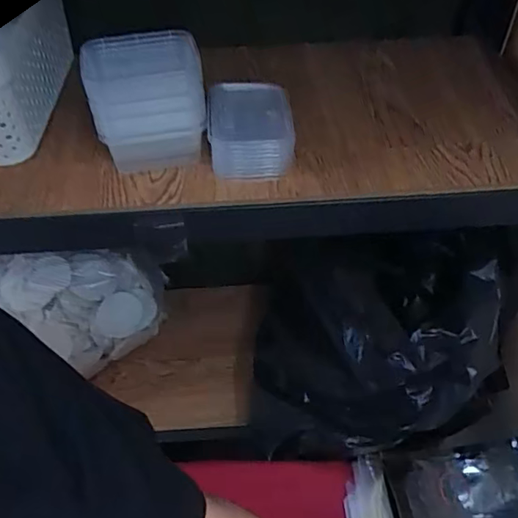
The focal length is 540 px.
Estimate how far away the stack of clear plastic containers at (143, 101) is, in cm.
53.8
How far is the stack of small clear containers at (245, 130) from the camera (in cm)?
56.4
